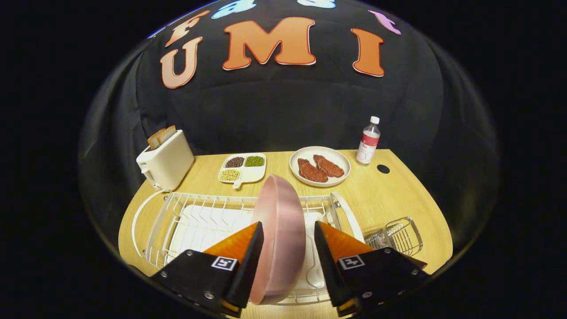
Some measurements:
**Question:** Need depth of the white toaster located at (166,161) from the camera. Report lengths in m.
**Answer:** The distance between the lens and the white toaster located at (166,161) is 0.32 m.

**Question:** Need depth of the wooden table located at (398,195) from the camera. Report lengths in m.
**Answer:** The distance between the lens and the wooden table located at (398,195) is 0.32 m.

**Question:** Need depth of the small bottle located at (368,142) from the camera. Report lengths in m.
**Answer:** The distance between the lens and the small bottle located at (368,142) is 0.39 m.

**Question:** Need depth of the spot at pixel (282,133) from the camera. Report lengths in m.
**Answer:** The distance between the lens and the spot at pixel (282,133) is 0.56 m.

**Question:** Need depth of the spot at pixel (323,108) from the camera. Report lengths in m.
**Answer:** The distance between the lens and the spot at pixel (323,108) is 0.49 m.

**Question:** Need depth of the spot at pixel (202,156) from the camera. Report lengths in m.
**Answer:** The distance between the lens and the spot at pixel (202,156) is 0.53 m.

